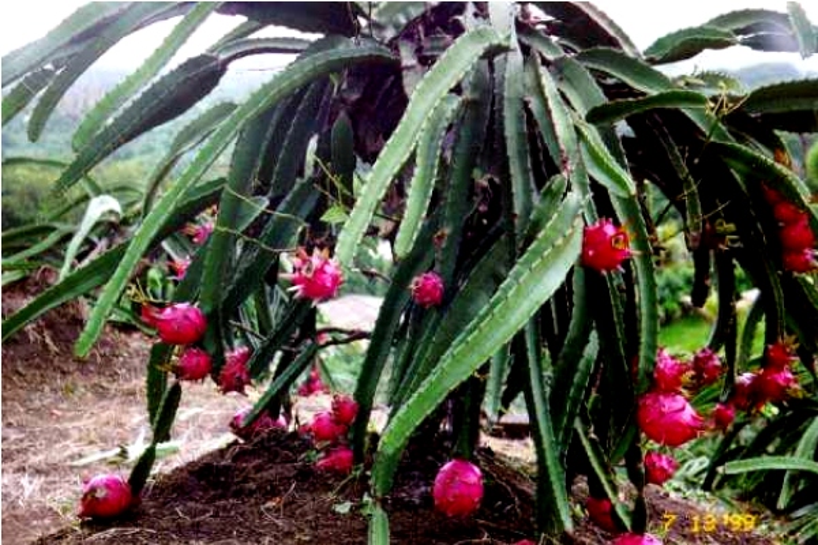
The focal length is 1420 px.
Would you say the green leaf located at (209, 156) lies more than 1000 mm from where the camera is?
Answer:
Yes
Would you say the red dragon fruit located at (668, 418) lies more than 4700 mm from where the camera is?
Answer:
No
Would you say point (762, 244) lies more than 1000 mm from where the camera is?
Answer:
Yes
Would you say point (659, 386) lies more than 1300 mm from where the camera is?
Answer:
Yes
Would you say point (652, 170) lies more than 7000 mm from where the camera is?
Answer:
No
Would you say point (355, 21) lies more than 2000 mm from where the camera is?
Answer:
Yes
